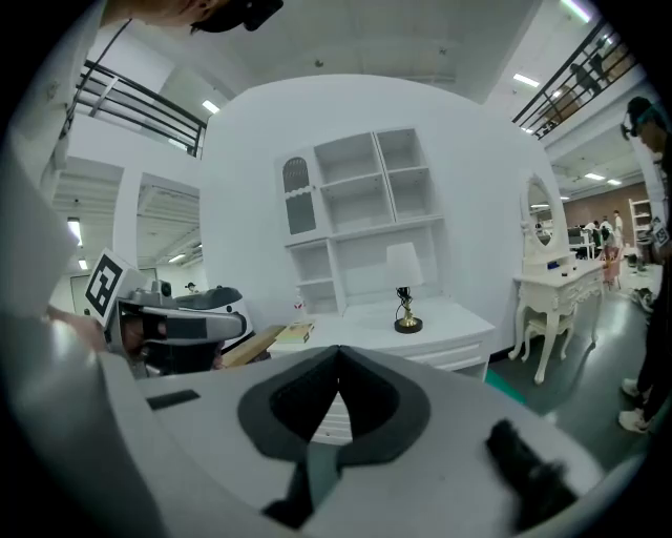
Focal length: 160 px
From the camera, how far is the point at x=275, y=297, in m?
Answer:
1.344 meters.
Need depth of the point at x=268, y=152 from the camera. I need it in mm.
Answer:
1289 millimeters.
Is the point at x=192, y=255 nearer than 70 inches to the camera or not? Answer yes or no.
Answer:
No.
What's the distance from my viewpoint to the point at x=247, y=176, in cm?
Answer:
135.9 centimeters.
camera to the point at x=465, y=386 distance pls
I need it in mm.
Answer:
46 millimeters.
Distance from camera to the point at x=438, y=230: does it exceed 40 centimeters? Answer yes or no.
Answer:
Yes.
